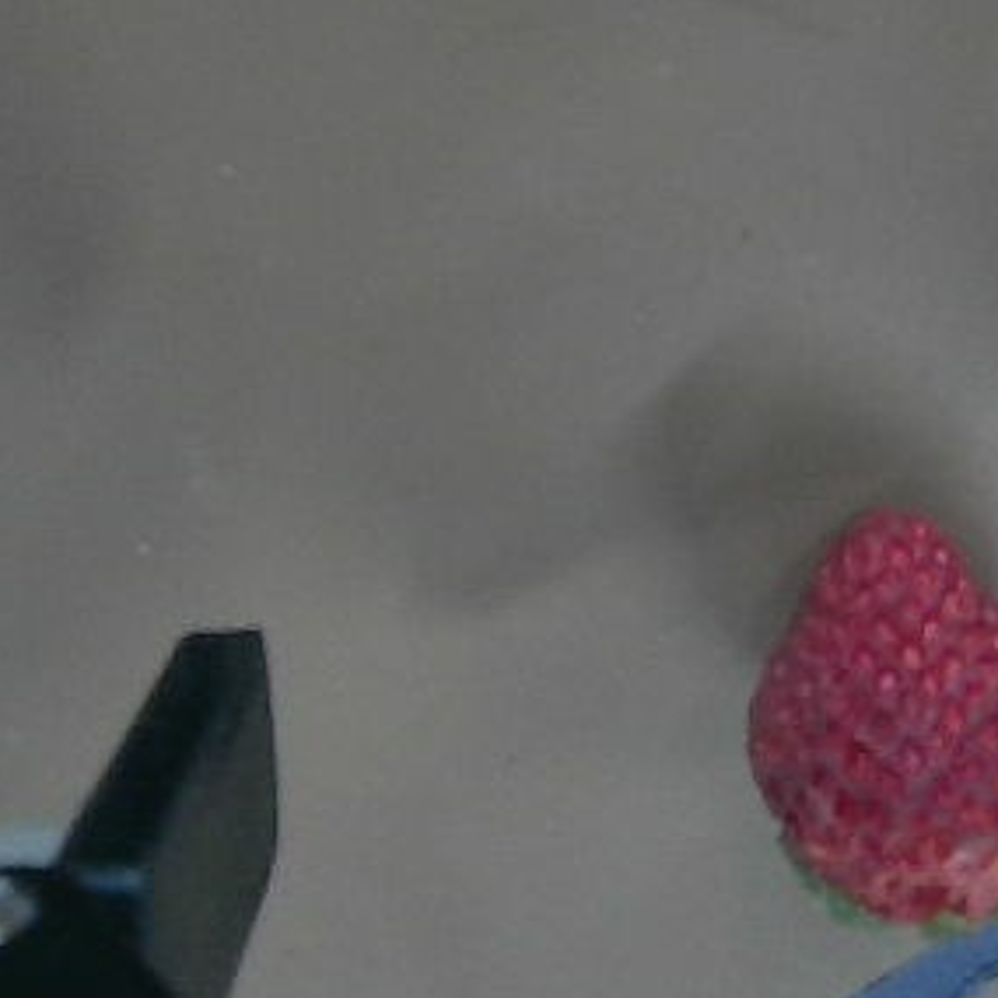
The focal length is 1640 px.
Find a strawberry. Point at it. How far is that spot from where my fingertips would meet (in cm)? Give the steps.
Where the fingertips would meet: pixel (748, 668), depth ≈ 15.9 cm
Strawberry: pixel (919, 740), depth ≈ 15.0 cm
Forward = object depth - fingertip depth = 15.0 - 15.9 = -0.9 cm
Right of the fingertips ≈ 1.5 cm
Down from the fingertips ≈ 0.4 cm
Total distance = √(forward² + right² + down²) = √((-0.9)² + 1.5² + 0.4²) = 1.8 cm
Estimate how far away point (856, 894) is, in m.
0.15
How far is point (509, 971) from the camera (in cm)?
20.3
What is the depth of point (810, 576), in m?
0.17
